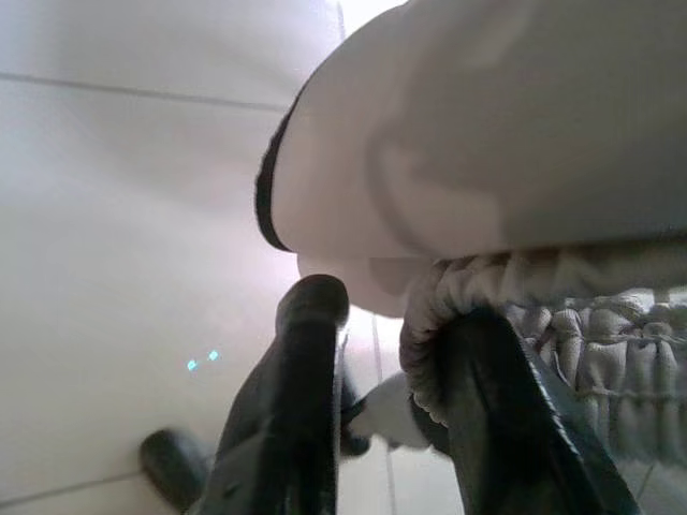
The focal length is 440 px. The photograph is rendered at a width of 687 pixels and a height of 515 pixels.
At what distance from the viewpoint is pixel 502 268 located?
0.073 m

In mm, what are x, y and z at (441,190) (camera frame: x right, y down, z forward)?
(17, -12, 76)

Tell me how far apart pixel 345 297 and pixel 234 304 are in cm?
61.4

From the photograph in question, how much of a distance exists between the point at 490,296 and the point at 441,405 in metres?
0.026

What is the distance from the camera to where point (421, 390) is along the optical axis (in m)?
0.087

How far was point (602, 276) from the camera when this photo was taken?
0.066m

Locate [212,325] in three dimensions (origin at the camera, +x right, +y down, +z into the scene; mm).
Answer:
(-198, 100, 656)

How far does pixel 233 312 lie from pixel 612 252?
647 millimetres

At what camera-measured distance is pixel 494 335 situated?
0.069 m

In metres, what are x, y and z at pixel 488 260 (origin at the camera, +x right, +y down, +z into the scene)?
(0.025, 0.000, 0.075)

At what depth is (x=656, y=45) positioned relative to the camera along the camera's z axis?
0.210 feet

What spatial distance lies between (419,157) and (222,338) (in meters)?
0.628

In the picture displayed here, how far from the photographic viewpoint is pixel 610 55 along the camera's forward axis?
0.068 metres

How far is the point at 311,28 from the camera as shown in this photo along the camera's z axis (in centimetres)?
82.2

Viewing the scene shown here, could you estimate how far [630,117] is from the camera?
0.222ft

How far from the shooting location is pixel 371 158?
0.297 ft

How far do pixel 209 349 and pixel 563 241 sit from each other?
64.2cm

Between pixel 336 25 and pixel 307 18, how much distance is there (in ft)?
0.189
